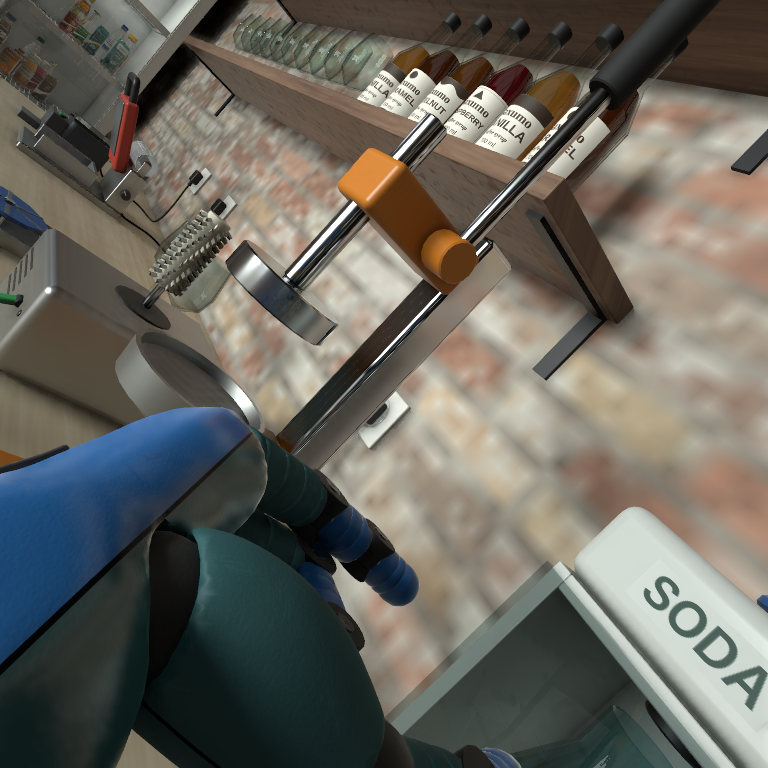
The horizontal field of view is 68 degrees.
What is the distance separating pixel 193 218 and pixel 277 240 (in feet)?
1.773

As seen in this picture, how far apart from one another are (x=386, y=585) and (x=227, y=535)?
10.3 cm

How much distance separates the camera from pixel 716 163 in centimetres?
69.7

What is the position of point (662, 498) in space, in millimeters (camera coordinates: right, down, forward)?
(270, 111, 555)

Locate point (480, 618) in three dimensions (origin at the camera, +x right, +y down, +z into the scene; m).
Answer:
(0.102, 0.249, 0.607)

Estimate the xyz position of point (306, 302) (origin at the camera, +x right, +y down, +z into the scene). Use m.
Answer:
(-0.051, -0.054, 0.378)

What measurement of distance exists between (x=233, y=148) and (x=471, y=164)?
1389 mm

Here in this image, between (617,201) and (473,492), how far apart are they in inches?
17.02

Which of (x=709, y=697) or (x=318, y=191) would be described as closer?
(x=709, y=697)

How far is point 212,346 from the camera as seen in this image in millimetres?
1236

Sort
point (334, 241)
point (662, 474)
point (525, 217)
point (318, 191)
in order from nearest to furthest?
point (334, 241), point (662, 474), point (525, 217), point (318, 191)

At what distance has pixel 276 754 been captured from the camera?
0.256 ft

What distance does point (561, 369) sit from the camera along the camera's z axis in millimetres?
692

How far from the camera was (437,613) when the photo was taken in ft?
2.097

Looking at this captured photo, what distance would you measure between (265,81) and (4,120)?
2.364 feet

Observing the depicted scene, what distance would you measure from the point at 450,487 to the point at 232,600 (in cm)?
64.5

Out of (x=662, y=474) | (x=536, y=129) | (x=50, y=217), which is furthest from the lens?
(x=50, y=217)

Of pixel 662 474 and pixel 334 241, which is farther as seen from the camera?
pixel 662 474

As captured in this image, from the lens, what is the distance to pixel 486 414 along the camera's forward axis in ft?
2.386

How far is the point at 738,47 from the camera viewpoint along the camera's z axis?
0.668m

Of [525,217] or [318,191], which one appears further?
[318,191]

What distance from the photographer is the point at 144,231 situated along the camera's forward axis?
5.282 feet

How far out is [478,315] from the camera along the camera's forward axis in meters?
0.817
